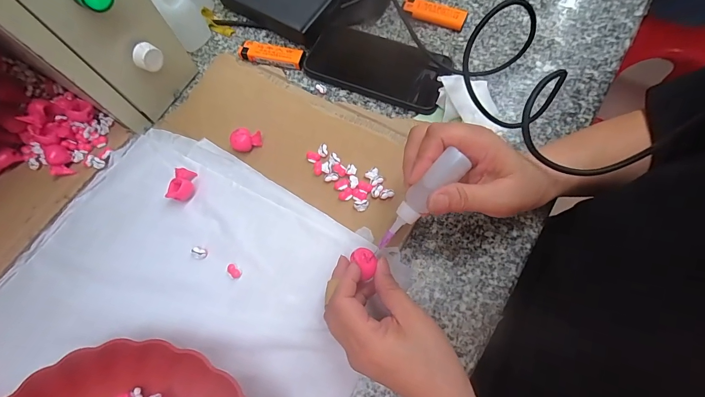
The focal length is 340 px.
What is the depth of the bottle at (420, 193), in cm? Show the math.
Endpoints: (375, 253), (469, 159)
Real size ≈ 9.8 cm
Apparent size = √((469 − 375)² + (253 − 159)²) = 133 px
Depth = focal length × real size ÷ apparent size = 340 × 9.8 ÷ 133 = 25.1 cm
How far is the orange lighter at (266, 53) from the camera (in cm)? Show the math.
Endpoints: (238, 49), (302, 60)
Real size ≈ 8.0 cm
Apparent size = √((302 − 238)² + (60 − 49)²) = 65 px
Depth = focal length × real size ÷ apparent size = 340 × 8.0 ÷ 65 = 41.8 cm
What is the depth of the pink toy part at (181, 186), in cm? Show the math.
Endpoints: (188, 169), (177, 200)
Real size ≈ 3.3 cm
Apparent size = √((188 − 177)² + (200 − 169)²) = 33 px
Depth = focal length × real size ÷ apparent size = 340 × 3.3 ÷ 33 = 34.0 cm
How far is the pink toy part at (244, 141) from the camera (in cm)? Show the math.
Endpoints: (229, 140), (262, 140)
Real size ≈ 3.5 cm
Apparent size = 262 − 229 = 33 px
Depth = focal length × real size ÷ apparent size = 340 × 3.5 ÷ 33 = 36.1 cm
